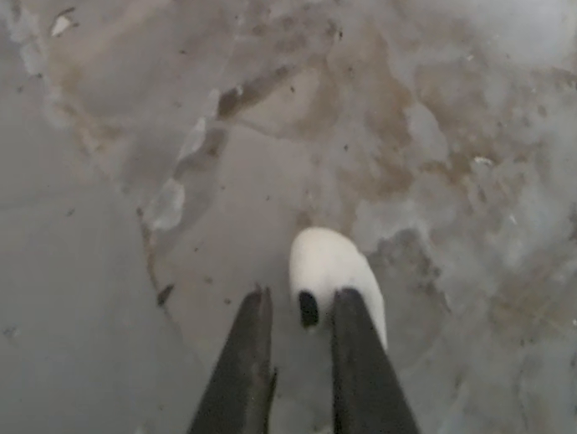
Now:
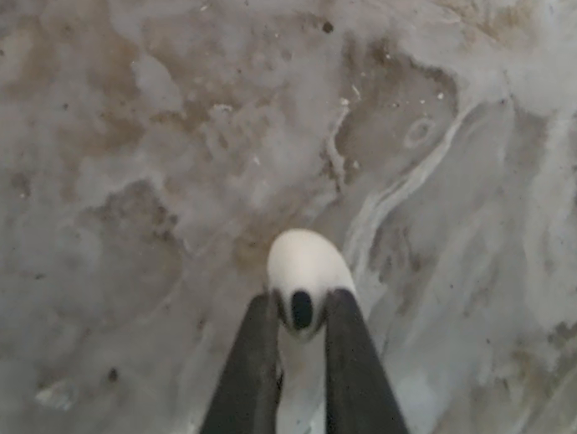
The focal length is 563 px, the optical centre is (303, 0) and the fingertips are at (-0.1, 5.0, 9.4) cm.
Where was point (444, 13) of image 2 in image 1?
out of view
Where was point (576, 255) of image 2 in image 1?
out of view
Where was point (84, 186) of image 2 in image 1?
[359, 230]
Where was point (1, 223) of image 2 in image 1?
[286, 260]
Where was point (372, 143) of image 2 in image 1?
out of view
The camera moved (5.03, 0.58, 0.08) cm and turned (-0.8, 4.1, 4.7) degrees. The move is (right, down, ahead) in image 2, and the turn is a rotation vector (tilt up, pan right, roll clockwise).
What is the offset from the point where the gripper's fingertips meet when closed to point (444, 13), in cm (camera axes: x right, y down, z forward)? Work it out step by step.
Match in image 1: out of view, so can't triangulate
Estimated depth ≈ 14.6 cm
Right of the camera = (x - centre x) * depth / focal length = (444 - 303) * 14.6 / 563 = 3.7 cm
Down from the camera = (y - centre y) * depth / focal length = (13 - 0) * 14.6 / 563 = 0.3 cm
From the fingertips = (right, down, depth) - fingertips = (3.7, 0.3, 14.6) - (-0.1, 5.0, 9.4) = (3.8, -4.7, 5.2) cm
Would the fingertips close on that exact spot? no
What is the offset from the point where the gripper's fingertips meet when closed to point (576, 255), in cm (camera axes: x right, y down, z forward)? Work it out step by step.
Match in image 1: out of view, so can't triangulate
Estimated depth ≈ 15.2 cm
Right of the camera ≈ 7.4 cm
Down from the camera ≈ 6.4 cm
From the fingertips = (right, down, depth) - fingertips = (7.4, 6.4, 15.2) - (-0.1, 5.0, 9.4) = (7.5, 1.4, 5.8) cm
Would the fingertips close on that exact spot? no
